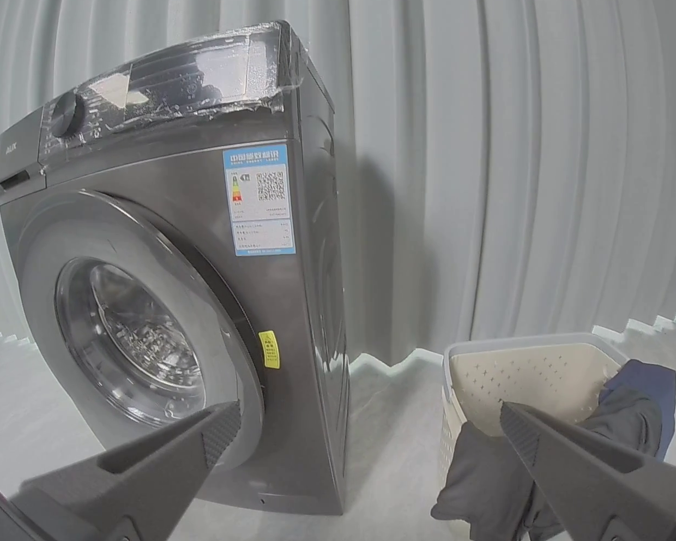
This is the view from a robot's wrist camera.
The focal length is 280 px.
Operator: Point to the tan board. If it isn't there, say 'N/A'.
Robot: N/A
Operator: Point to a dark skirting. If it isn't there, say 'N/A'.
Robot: N/A
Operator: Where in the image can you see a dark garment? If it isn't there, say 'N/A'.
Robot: (483, 487)
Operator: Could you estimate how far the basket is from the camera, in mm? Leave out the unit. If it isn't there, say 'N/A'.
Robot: 526
